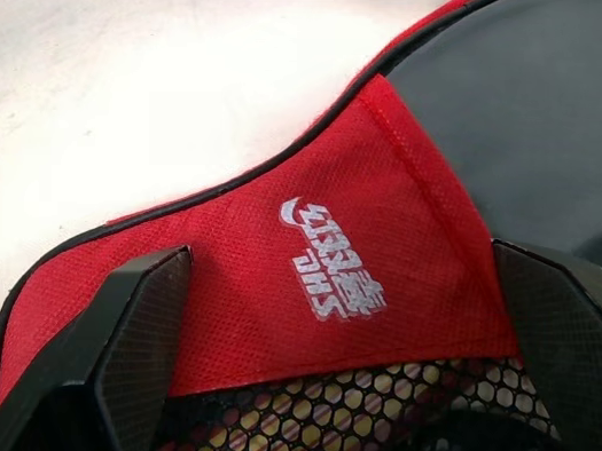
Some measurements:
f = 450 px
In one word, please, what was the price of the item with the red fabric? Unknown
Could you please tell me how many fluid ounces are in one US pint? There are 16 US fluid ounces in one US pint.
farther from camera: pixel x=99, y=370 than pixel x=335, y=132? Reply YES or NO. NO
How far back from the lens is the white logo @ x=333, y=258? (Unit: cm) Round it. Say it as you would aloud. ten centimetres
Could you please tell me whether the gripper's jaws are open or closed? Open, spread apart
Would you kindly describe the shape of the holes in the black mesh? The holes in the mesh are roughly round.
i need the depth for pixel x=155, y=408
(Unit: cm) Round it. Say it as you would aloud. eight centimetres
